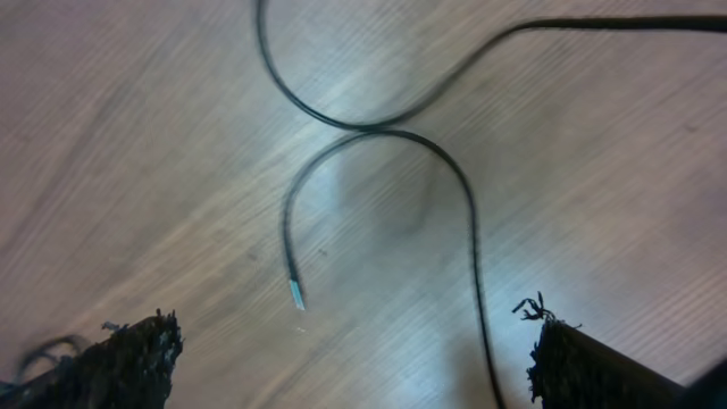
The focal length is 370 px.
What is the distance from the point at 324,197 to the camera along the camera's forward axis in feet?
1.02

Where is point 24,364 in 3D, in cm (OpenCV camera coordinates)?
(-32.8, 15.7, 35.7)

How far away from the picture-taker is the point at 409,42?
11.21 inches

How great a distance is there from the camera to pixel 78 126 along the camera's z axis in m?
0.31

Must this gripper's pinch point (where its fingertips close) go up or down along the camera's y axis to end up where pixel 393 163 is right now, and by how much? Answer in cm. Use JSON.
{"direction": "up", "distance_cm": 6.8}

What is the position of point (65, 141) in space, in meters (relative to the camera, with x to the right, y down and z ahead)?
(-0.253, -0.053, 0.313)

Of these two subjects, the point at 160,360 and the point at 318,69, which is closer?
the point at 160,360

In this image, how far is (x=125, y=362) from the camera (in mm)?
74

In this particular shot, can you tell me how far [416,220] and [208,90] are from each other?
20.2 centimetres

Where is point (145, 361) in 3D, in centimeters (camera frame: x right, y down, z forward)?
(-4.7, 3.5, 8.0)

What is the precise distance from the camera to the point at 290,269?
325mm

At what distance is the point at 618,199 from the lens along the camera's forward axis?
0.30 metres

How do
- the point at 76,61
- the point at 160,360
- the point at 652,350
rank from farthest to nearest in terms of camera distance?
the point at 652,350
the point at 76,61
the point at 160,360

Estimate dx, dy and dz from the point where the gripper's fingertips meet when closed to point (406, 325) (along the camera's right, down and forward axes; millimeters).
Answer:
(41, 75, 236)

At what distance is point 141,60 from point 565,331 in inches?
13.48

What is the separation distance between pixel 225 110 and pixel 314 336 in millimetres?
213

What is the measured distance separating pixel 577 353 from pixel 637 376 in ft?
0.05

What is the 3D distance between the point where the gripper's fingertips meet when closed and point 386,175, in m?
0.22

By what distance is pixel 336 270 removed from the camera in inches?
12.74

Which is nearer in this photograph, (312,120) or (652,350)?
(312,120)

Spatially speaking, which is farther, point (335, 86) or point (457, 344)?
point (457, 344)

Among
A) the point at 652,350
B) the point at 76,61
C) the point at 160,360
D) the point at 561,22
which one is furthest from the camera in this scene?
the point at 652,350

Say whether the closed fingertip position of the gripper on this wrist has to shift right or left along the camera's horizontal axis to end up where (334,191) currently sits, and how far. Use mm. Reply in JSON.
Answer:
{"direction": "left", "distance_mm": 21}

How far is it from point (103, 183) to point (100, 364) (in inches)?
12.22

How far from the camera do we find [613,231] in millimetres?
305

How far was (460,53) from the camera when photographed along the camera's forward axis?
284 mm

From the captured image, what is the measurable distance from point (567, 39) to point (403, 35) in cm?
12.5
